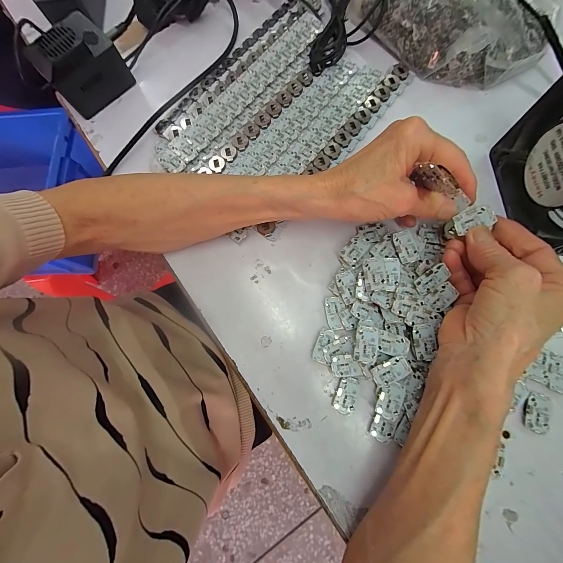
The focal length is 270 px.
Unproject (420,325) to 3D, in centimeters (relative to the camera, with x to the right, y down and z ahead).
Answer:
(11.5, 3.7, 22.7)

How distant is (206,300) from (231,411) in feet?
0.63

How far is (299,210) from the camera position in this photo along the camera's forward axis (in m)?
0.23

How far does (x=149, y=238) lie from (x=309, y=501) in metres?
1.03

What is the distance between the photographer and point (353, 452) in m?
0.23

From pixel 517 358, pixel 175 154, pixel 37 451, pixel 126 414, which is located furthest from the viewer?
pixel 175 154

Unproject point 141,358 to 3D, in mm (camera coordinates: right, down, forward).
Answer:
(-171, 94, 335)

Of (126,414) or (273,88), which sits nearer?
(126,414)

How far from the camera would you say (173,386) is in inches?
13.08

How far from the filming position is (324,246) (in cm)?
26.8

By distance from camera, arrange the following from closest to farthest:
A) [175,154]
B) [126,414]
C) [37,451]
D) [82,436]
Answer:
[37,451]
[82,436]
[126,414]
[175,154]

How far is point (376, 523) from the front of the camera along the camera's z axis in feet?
0.62

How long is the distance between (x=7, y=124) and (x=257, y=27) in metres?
0.57

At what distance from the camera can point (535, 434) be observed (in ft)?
0.72

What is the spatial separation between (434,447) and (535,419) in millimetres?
112

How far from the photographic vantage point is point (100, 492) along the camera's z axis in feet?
0.63

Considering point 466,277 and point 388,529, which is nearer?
point 388,529

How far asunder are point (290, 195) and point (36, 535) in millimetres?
266

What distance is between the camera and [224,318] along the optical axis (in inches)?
10.14

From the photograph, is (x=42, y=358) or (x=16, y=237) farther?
(x=42, y=358)

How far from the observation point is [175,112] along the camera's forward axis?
0.30 meters

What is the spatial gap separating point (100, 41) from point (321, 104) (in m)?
0.24

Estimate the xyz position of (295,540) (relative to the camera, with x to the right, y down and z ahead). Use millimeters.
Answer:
(46, 840, 891)
